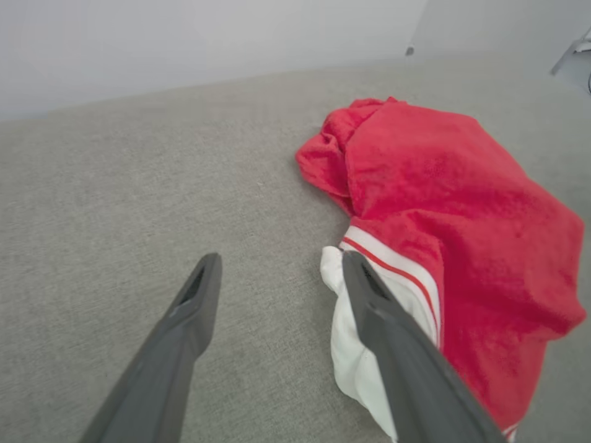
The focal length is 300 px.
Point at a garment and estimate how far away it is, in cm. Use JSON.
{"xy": [466, 236], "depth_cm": 18.2}
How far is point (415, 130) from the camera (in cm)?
23.6
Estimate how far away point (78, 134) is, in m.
0.280
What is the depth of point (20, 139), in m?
0.270
